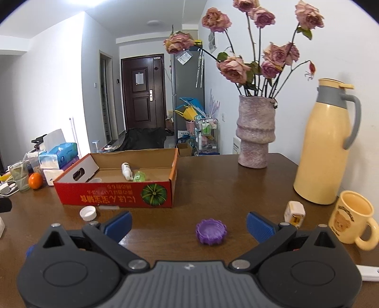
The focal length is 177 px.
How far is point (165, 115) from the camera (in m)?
4.57
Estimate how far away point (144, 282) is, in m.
0.05
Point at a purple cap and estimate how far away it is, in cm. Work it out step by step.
Pixel: (211, 232)
Opposite edges: (195, 234), (226, 229)
Apparent size = √((226 - 195)² + (234 - 229)²) = 31 px
Real size ≈ 5.5 cm
Depth = focal length × real size / apparent size = 177 × 5.5 / 31 = 31.4 cm
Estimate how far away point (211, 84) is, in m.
2.23
